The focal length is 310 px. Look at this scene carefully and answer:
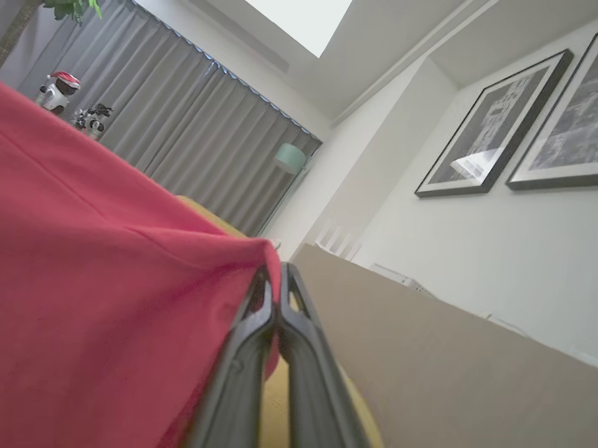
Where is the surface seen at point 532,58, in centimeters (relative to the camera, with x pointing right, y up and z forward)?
(101.0, 71.9, 142.9)

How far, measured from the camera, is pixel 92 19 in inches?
124.69

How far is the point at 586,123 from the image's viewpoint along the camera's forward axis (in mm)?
892

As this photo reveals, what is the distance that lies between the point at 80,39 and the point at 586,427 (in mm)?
4423

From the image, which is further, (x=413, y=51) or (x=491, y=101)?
(x=413, y=51)

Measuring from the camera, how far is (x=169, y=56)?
3359mm

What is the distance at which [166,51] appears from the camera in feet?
10.998

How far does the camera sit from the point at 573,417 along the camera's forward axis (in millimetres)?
322

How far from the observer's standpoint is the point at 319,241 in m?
1.674

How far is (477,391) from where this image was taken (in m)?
0.427

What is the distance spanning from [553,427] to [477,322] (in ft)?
0.599

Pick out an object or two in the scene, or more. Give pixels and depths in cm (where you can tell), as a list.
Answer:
- beige backrest (466, 373): 45.8 cm
- red fabric (29, 280)

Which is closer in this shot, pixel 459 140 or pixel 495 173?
pixel 495 173

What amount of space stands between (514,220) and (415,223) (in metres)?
0.477

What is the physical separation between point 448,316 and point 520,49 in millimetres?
1525

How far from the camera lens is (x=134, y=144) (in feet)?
10.768

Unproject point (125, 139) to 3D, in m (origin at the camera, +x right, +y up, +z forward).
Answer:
(-1.884, 0.928, 3.260)

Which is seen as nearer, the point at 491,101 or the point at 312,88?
the point at 491,101
